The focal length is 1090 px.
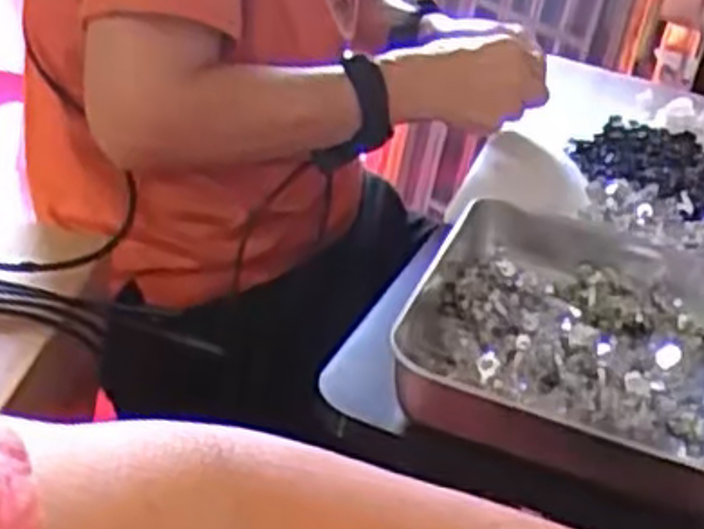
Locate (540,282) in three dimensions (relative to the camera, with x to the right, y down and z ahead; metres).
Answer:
(0.125, 0.012, 0.723)

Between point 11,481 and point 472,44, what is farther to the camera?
point 472,44

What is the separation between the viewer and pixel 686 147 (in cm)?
103.7

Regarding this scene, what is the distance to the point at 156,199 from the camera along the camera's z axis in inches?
34.78

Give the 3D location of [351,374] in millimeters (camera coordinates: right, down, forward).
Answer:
(0, 63, 631)

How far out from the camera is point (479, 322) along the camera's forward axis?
667mm

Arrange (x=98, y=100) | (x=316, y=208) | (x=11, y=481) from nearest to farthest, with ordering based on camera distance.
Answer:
(x=11, y=481) → (x=98, y=100) → (x=316, y=208)

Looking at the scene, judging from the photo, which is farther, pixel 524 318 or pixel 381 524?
pixel 524 318

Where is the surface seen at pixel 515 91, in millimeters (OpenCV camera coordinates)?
(133, -141, 877)

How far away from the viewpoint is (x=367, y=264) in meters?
1.04

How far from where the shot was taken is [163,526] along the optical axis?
32.6 centimetres

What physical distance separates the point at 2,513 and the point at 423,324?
0.39m

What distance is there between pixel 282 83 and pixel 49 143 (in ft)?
0.76

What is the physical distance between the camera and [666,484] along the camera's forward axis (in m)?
0.53

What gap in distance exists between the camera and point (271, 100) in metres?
0.83

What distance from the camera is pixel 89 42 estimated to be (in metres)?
0.79

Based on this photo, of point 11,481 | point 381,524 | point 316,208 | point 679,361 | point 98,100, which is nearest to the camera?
point 11,481

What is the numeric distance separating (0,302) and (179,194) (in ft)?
0.62

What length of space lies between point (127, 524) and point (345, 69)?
1.874ft

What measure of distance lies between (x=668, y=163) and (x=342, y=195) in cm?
30.6

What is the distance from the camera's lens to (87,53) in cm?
79.6

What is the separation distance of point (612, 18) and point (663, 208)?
2.270 ft

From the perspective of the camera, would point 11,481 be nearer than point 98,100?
Yes
